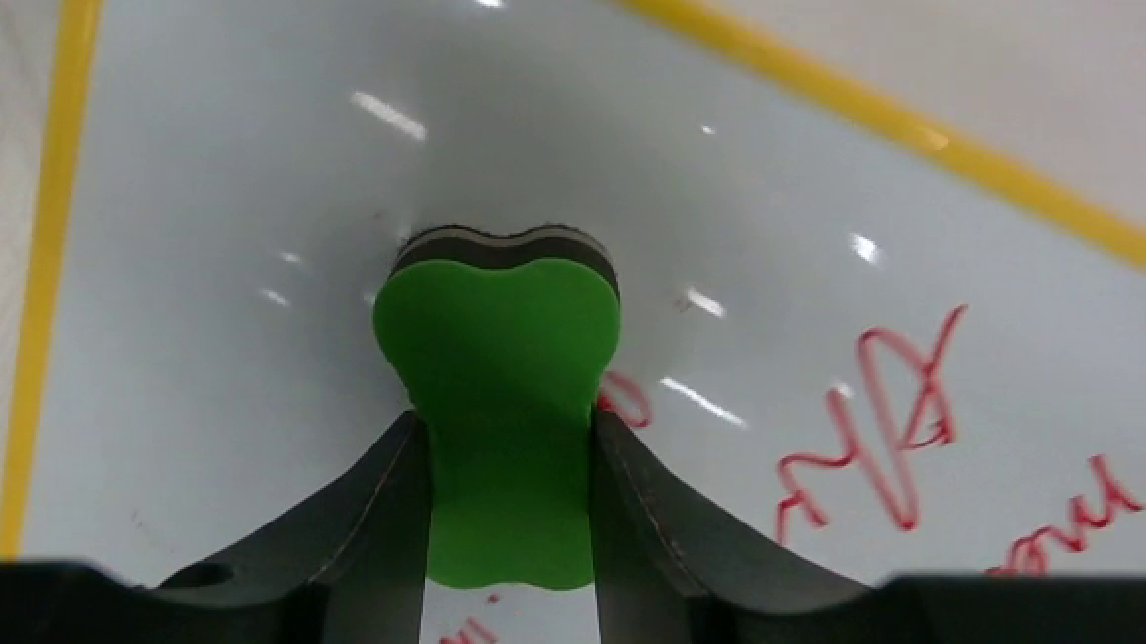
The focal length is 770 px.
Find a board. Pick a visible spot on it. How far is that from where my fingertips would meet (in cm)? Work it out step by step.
Where the fingertips would meet: at (508, 433), depth ≈ 14.9 cm
Board: at (890, 366), depth ≈ 14.9 cm
Ahead = object depth - fingertip depth = 14.9 - 14.9 = 0.0 cm
Right of the fingertips ≈ 7.4 cm
Down from the fingertips ≈ -1.3 cm
Straight-line distance = √(ahead² + right² + down²) = √(0.0² + 7.4² + (-1.3)²) = 7.5 cm
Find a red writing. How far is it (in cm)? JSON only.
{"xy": [898, 498], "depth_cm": 16.5}
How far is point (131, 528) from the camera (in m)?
0.180
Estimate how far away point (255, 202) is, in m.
0.137
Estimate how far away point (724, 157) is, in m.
0.132
